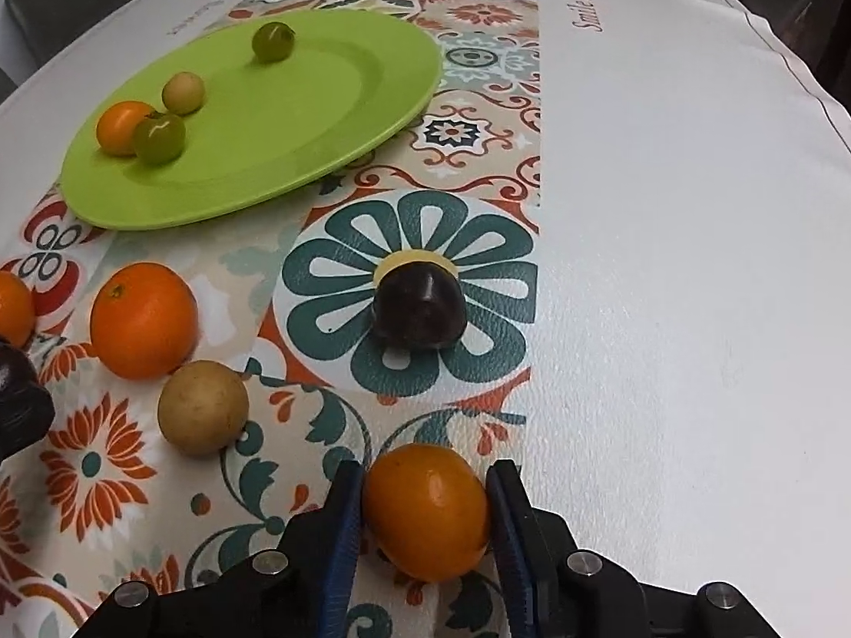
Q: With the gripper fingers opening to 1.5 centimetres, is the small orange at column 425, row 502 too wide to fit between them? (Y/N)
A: Y
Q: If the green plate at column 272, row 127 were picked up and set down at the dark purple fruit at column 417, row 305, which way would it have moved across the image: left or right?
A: right
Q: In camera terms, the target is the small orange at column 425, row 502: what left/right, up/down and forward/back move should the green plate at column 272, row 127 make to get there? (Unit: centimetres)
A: right by 7.8, down by 14.5, back by 11.0
